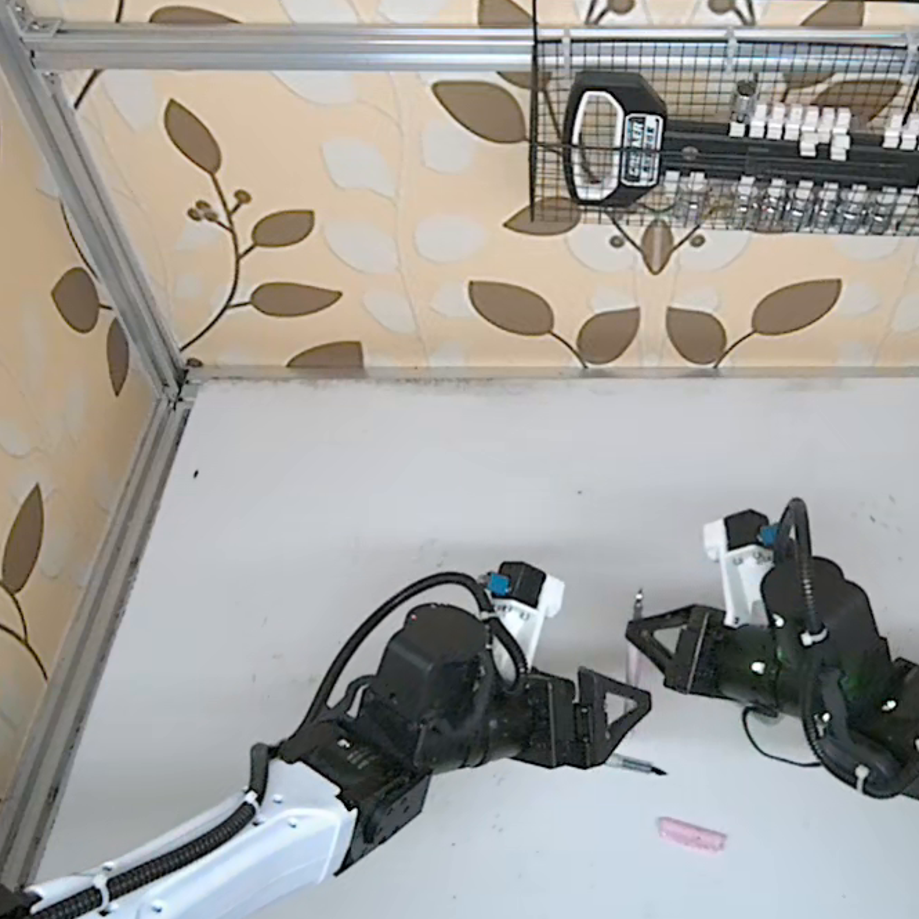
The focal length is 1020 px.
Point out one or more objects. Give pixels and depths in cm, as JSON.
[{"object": "pink pen cap", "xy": [680, 829], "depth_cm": 87.6}]
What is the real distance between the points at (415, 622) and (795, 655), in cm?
25.0
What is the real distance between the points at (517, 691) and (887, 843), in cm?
37.2
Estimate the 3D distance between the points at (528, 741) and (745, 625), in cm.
18.9
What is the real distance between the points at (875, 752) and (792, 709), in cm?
7.6
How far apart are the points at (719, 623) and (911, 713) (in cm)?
15.9
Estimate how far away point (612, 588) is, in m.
0.849
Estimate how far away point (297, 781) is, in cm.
60.0
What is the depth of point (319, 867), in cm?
58.3
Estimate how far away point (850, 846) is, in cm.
86.4
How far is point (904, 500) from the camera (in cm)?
110.4
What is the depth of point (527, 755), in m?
0.742
